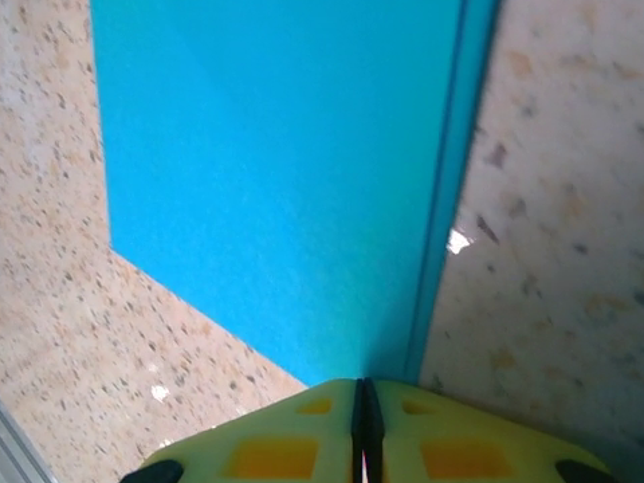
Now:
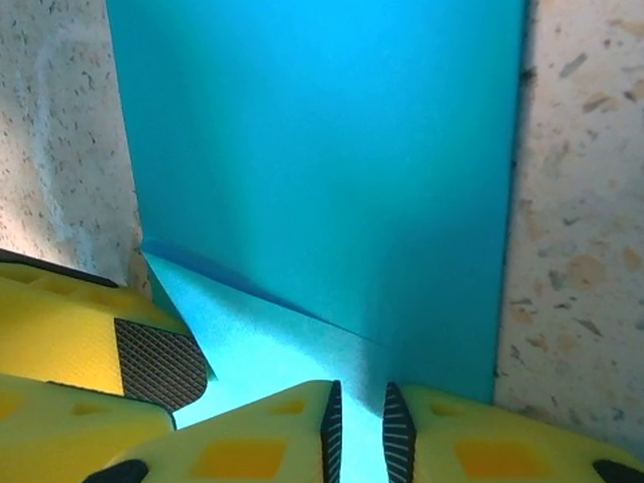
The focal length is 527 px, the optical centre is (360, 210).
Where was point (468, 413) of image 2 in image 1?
on the gripper
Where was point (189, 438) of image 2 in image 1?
on the gripper
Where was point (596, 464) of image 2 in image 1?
on the gripper
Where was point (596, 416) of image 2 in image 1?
moved
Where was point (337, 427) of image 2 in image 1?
on the gripper
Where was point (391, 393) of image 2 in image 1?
on the gripper
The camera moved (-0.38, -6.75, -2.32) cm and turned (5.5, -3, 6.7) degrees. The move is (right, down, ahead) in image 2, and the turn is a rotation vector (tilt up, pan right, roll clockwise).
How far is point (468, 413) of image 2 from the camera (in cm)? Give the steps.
Match in image 1: it moves with the camera, so can't triangulate
Depth by eye: about 7.5 cm
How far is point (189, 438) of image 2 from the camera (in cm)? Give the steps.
Match in image 1: it moves with the camera, so can't triangulate
Depth by eye: about 6.8 cm
